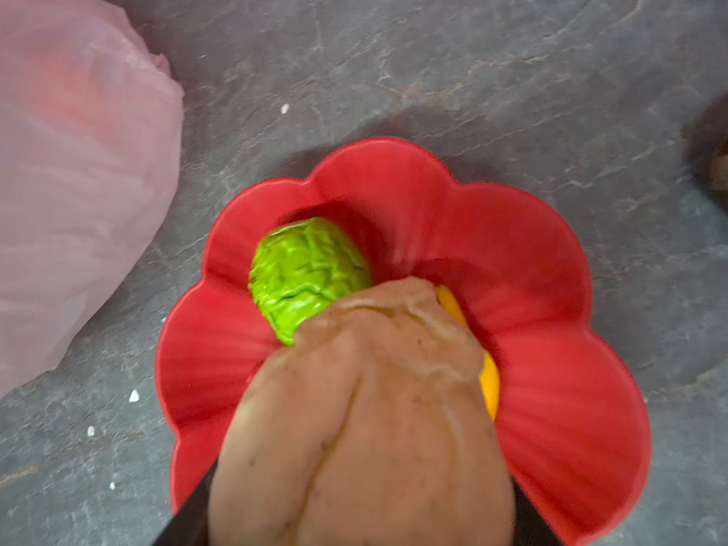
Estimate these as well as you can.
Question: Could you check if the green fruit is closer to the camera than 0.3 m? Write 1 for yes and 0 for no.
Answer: 1

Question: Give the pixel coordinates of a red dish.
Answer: (x=558, y=385)

